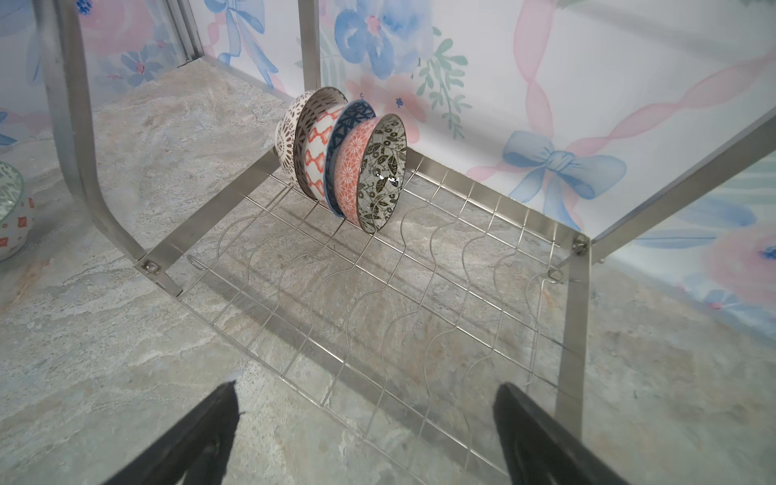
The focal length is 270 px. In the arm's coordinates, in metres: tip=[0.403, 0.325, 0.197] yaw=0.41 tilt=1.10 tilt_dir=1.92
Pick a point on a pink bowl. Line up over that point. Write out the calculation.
Pink bowl: pixel (354, 145)
Going straight down, the gripper lands at: (337, 431)
Gap right in the picture ~ -0.003 m
Gap up in the picture ~ 0.200 m
Picture right, in the arm's axes = (cos(yaw), sin(yaw)) = (cos(0.41), sin(0.41)) = (0.917, 0.399)
Picture up, in the arm's axes = (-sin(yaw), cos(yaw)) = (-0.399, 0.917)
Move = gap right * picture right + gap up * picture up = -0.003 * (0.917, 0.399) + 0.200 * (-0.399, 0.917) = (-0.083, 0.182) m
New position = tip + move = (0.403, 0.325) + (-0.083, 0.182) = (0.320, 0.507) m
Length of the move = sqrt((-0.083)**2 + 0.182**2) = 0.200 m
Lined up before the move (within 0.02 m)? 0.200 >= 0.02, so no
